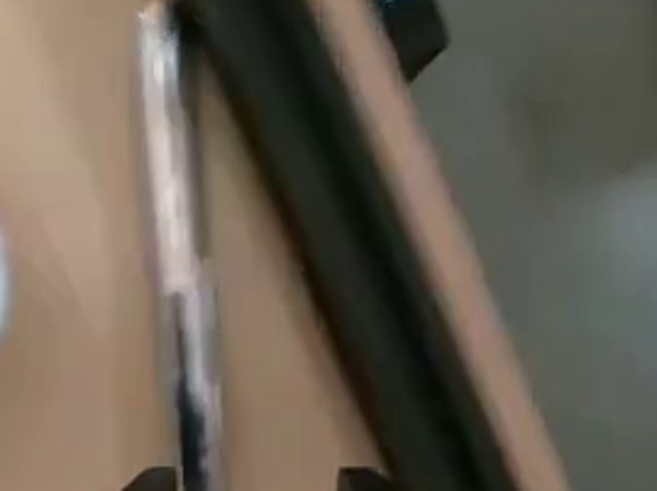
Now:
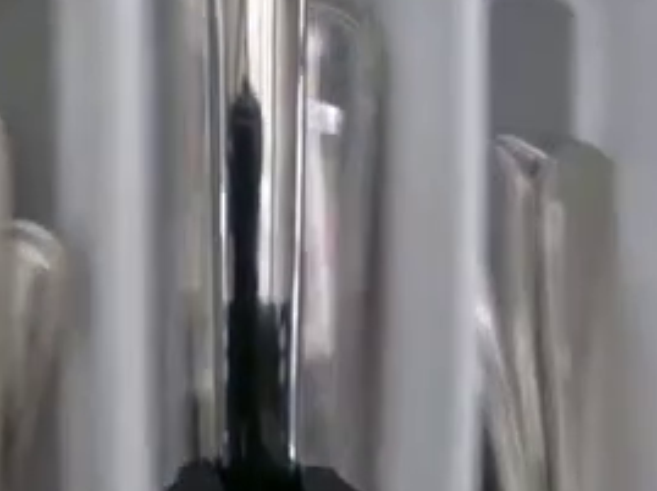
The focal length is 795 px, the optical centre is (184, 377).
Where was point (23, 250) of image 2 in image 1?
out of view
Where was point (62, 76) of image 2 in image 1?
out of view
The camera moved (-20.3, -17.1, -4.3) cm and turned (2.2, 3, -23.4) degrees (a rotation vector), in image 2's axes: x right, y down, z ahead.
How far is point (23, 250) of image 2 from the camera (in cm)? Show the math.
Match in image 1: out of view, so can't triangulate
Depth ≈ 16.7 cm
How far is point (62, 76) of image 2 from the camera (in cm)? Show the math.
Match in image 1: out of view, so can't triangulate
Depth ≈ 16.7 cm
